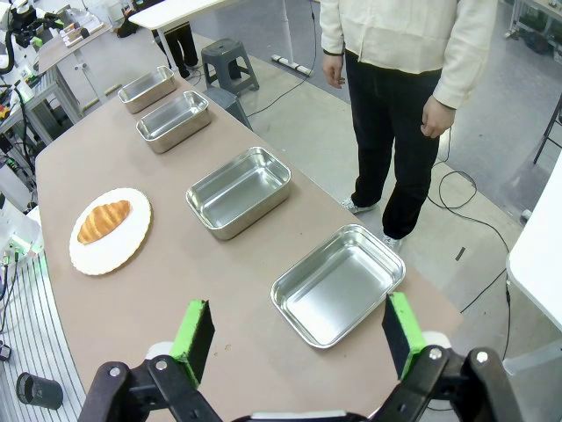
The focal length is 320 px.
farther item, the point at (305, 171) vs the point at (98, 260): The point at (305, 171).
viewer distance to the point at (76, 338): 0.50 metres.
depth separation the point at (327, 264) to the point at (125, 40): 3.18 metres.
